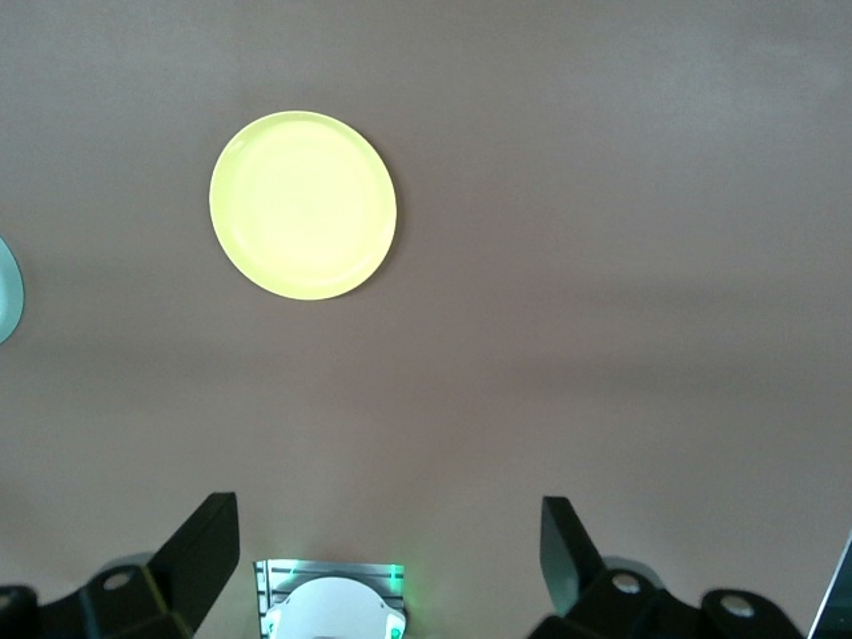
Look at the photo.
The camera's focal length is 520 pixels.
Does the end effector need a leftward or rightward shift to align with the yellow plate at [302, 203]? left
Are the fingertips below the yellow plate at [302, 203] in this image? yes
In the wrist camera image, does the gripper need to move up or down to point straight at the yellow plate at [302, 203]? up
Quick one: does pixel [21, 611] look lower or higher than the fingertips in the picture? lower
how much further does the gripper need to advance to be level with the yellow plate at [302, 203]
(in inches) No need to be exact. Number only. 15
